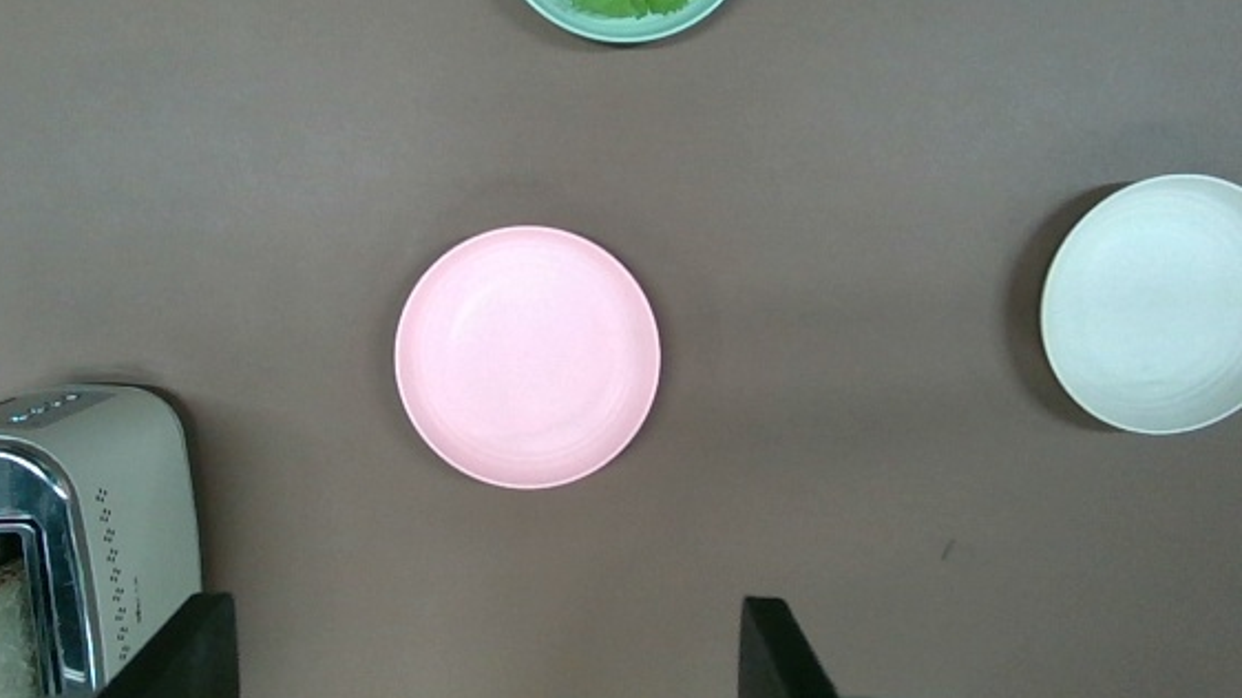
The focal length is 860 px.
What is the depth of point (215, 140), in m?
0.646
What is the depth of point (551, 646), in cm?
70.0
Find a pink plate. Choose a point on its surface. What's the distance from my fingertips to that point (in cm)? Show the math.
Where the fingertips would meet: at (487, 649), depth: about 16.4 cm
Pink plate: at (527, 332), depth: about 66.2 cm
Ahead = object depth - fingertip depth = 66.2 - 16.4 = 49.8 cm
Right of the fingertips: about -0.1 cm
Down from the fingertips: about -5.7 cm
Distance = sqrt(ahead^2 + right^2 + down^2) = sqrt(49.8^2 + (-0.1)^2 + (-5.7)^2) = 50.1 cm
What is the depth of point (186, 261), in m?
0.658
